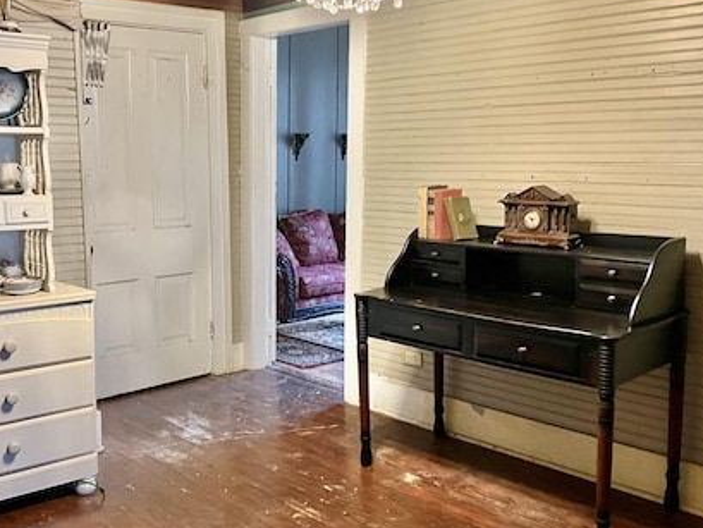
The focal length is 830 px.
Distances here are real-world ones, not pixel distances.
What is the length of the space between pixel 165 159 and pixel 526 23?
2.10 meters

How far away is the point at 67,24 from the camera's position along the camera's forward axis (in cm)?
374

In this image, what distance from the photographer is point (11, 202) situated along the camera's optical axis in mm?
3101

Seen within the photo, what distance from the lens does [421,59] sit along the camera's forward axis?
3.91m

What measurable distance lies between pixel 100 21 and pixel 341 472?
2.57 m

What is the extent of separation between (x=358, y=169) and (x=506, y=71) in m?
0.96

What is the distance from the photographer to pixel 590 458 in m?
3.49

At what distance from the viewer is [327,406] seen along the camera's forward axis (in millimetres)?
4400

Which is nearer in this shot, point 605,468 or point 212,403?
point 605,468

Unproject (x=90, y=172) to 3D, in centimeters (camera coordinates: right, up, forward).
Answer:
(-137, 48, 424)

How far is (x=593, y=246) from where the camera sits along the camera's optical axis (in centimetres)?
332

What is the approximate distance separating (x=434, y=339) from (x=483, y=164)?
2.99ft

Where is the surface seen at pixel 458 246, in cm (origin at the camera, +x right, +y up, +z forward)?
(45, 7, 353)

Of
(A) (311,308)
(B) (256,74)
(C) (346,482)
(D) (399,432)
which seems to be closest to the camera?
(C) (346,482)

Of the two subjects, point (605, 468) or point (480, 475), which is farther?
point (480, 475)

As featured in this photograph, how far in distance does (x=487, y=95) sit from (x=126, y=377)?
2447mm

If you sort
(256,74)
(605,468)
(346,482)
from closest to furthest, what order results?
(605,468) → (346,482) → (256,74)

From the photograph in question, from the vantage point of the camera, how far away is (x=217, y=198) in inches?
191

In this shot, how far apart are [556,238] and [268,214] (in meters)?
2.28

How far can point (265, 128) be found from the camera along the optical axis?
4944mm

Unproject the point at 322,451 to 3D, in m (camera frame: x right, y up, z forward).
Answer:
(-0.14, -0.85, 3.76)

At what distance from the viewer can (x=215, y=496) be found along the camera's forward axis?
326 centimetres
